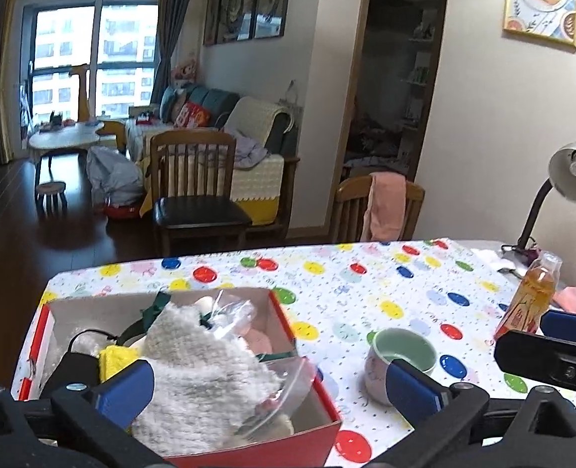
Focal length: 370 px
1. how far apart the spot at pixel <408, 274> and the spot at pixel <369, 294>
In inches, please. Roughly is fine.
6 inches.
2. How far is the spot at pixel <288, 197> from the spot at pixel <311, 137> (inches)? Roughly is fine.
16 inches.
3. Tell me how far into the scene the spot at pixel <266, 54> sits, measured from the camera. In inches, please. Roughly is fine.
104 inches.
4. Checking: how far is the spot at pixel <444, 403> from my camera right now (inches)? Roughly is fine.
3 inches.
5. Judging from the image, how far is the spot at pixel <541, 120> from the spot at pixel <444, 403> (inches)? Roughly is fine.
48 inches.
